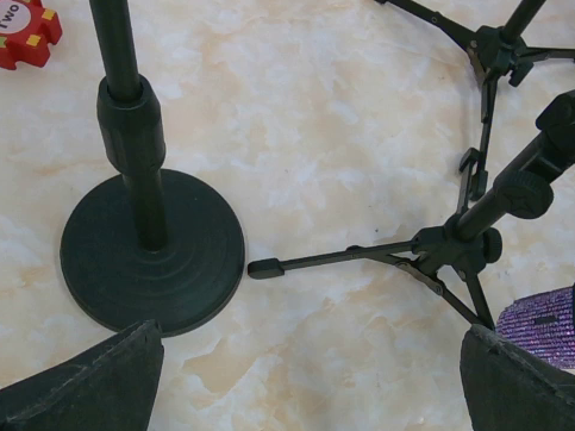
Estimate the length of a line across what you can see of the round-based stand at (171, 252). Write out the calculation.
Real size ≈ 10.8 cm
Endpoints: (61, 241), (243, 260)
Apparent size = √((243 − 61)² + (260 − 241)²) = 183 px
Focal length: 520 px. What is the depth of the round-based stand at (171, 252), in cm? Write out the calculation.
Depth = focal length × real size / apparent size = 520 × 10.8 / 183 = 30.7 cm
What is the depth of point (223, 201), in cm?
33.3
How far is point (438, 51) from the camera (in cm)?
43.5
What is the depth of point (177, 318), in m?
0.30
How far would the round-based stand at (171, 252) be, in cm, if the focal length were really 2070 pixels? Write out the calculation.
Depth = focal length × real size / apparent size = 2070 × 10.8 / 183 = 122.2 cm
